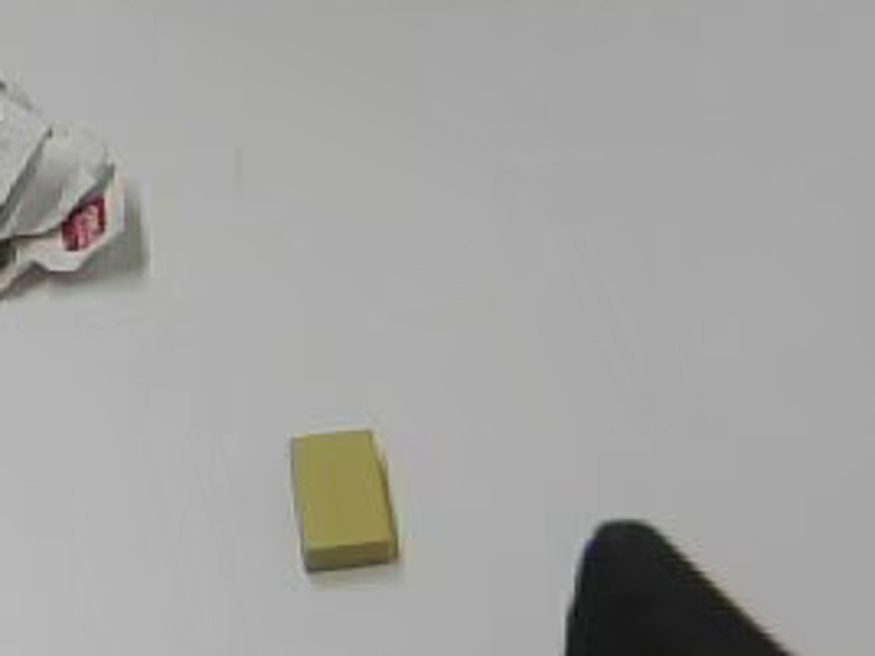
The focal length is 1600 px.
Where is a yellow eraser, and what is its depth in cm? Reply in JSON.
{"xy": [337, 471], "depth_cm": 38.1}
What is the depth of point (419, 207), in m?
0.45
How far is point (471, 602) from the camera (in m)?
0.37
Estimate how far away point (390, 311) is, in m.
0.42
